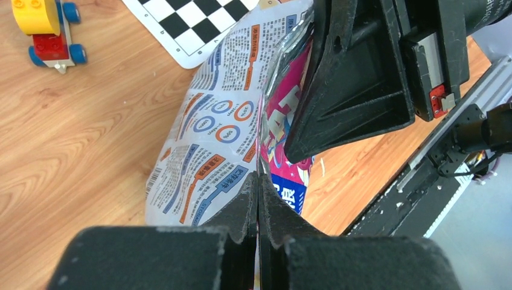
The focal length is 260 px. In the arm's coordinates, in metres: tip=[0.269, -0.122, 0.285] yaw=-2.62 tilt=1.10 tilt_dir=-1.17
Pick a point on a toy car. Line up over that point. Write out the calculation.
Toy car: at (45, 16)
Where the gripper would land: (215, 191)
Gap right in the picture: about -0.217 m
Gap up in the picture: about 0.198 m
Picture right, in the arm's axes = (cos(yaw), sin(yaw)) = (cos(-2.62), sin(-2.62)) = (-0.867, -0.498)
Picture up, in the arm's axes = (-sin(yaw), cos(yaw)) = (0.498, -0.867)
Move = gap right * picture right + gap up * picture up = -0.217 * (-0.867, -0.498) + 0.198 * (0.498, -0.867) = (0.287, -0.064) m
Goal = tip + move = (0.269, -0.122) + (0.287, -0.064) = (0.556, -0.186) m
Distance to move = sqrt(0.287^2 + (-0.064)^2) = 0.294 m
Lined up already (within 0.02 m)? 0.294 >= 0.02, so no
